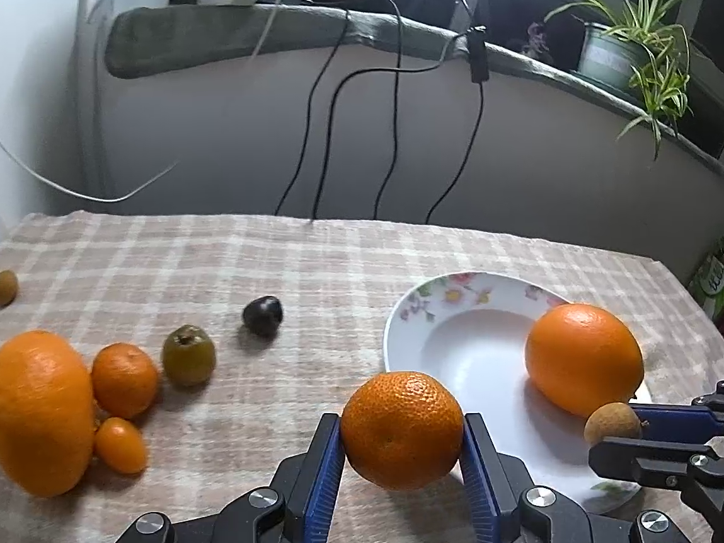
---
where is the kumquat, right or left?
Left.
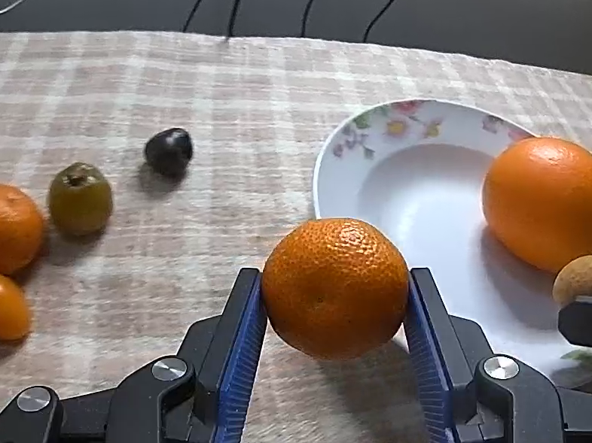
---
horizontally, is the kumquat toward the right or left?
Left.
